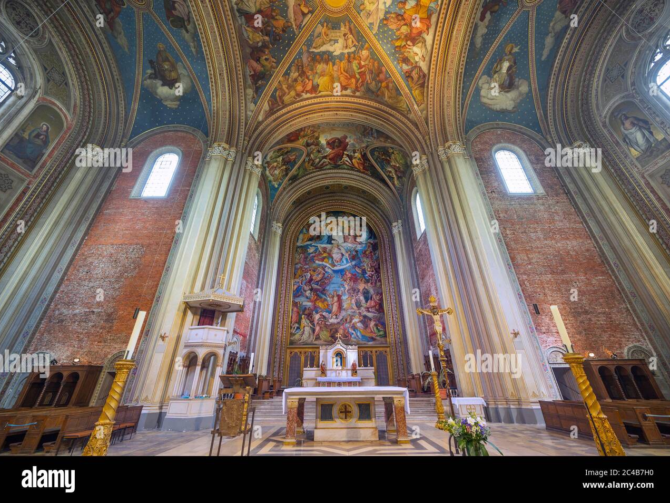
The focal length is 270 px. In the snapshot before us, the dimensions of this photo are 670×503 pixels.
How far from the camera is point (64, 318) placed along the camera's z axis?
8.38m

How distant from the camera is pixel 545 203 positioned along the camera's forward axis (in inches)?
414

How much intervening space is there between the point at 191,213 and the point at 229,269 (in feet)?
7.78

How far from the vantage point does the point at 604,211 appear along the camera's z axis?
371 inches

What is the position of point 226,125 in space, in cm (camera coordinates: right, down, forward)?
(-463, -540, 1171)

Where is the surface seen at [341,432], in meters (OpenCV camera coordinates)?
(0.11, 3.19, 4.81)

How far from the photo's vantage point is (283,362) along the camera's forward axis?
51.6 feet

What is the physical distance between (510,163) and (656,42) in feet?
16.2

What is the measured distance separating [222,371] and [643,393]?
38.0 feet

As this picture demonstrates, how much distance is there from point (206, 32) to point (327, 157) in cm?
831

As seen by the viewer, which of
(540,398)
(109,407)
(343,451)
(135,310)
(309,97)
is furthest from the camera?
(309,97)

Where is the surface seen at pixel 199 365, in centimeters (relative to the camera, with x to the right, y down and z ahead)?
(-376, 314, 761)

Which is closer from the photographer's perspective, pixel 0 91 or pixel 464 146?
pixel 0 91

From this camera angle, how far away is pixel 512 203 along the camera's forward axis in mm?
10525

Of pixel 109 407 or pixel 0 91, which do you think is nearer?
pixel 109 407

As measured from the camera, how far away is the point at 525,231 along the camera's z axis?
9.92 metres

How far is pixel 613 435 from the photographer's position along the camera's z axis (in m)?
2.77

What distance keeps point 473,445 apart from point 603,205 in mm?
11204

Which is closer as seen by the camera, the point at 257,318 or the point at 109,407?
the point at 109,407

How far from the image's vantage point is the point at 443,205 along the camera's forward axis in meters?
10.6

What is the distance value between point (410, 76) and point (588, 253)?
998 cm

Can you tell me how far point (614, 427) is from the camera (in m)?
4.53

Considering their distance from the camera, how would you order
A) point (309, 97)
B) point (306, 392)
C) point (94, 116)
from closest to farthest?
point (306, 392) < point (94, 116) < point (309, 97)
